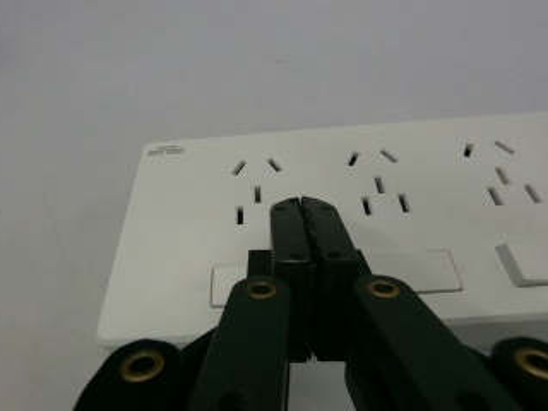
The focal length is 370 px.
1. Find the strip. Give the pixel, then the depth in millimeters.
x=435, y=213, 124 millimeters
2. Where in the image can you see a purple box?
This image doesn't seem to have a purple box in it.
